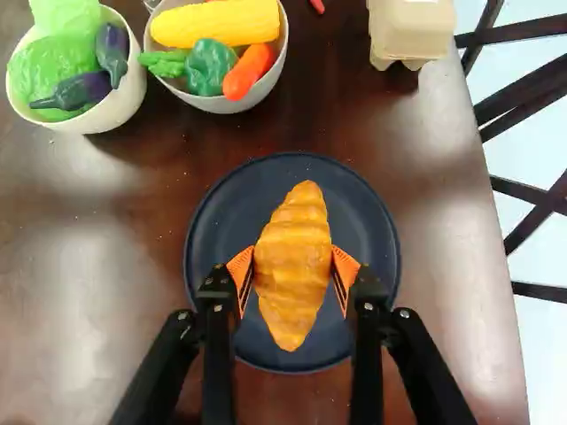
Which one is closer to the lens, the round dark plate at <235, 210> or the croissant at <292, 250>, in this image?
croissant

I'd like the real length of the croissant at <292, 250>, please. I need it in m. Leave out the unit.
0.134

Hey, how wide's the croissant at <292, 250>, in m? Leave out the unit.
0.060

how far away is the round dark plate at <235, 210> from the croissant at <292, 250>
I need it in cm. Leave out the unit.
13.0

